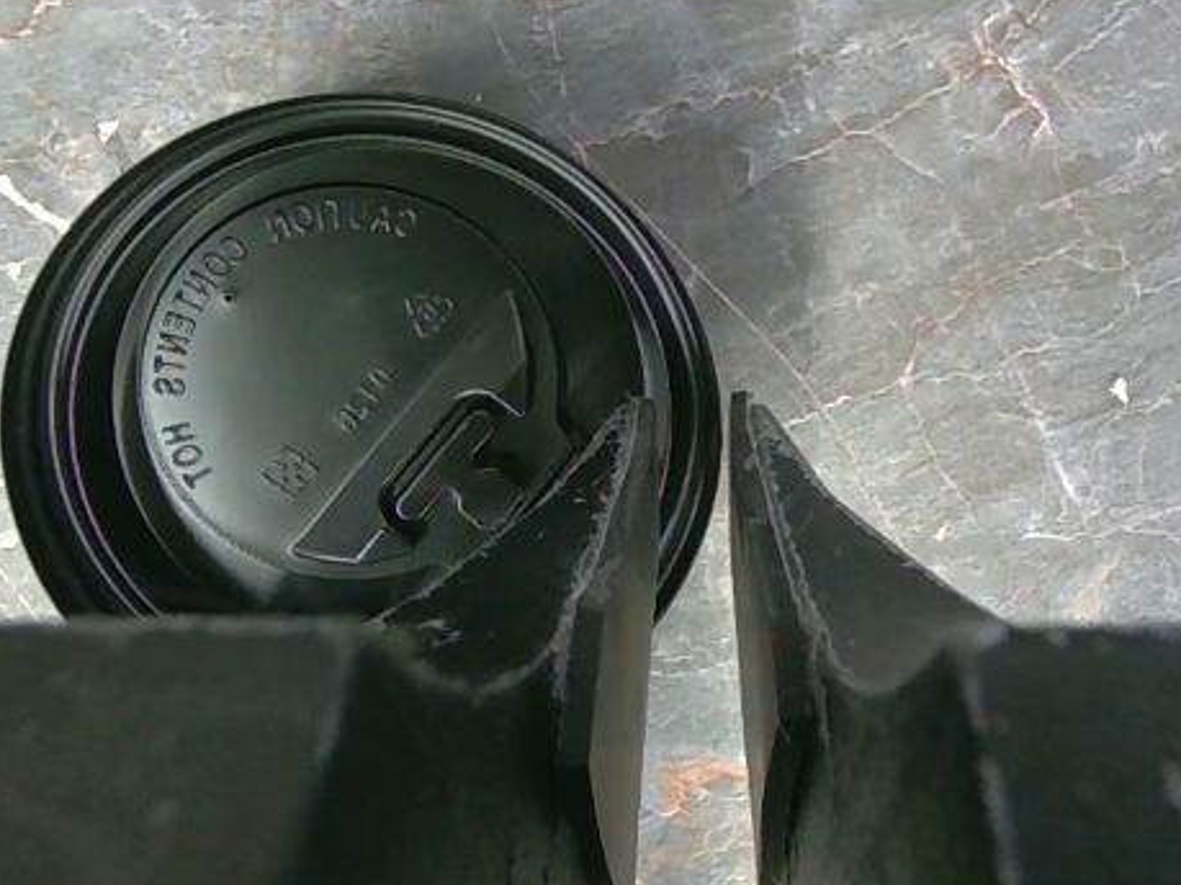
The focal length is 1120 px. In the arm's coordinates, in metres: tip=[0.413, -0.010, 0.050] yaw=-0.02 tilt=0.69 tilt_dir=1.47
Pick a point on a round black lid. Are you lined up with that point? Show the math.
Round black lid: at (325, 361)
Where the gripper would land if lowered straight down: (687, 395)
Error right in the image ≈ -0.051 m
Error up in the image ≈ 0.007 m
Image right, in the arm's axes = (cos(yaw), sin(yaw)) = (cos(-0.02), sin(-0.02)) = (1.000, -0.020)
Image up, in the arm's axes = (-sin(yaw), cos(yaw)) = (0.020, 1.000)
Move = error right × image right + error up × image up = -0.051 × (1.000, -0.020) + 0.007 × (0.020, 1.000) = (-0.051, 0.008) m
Goal = tip + move = (0.413, -0.010) + (-0.051, 0.008) = (0.362, -0.002) m
Distance to move = √((-0.051)² + 0.008²) = 0.052 m
Lined up (within 0.02 m)? 0.052 ≥ 0.02, so no
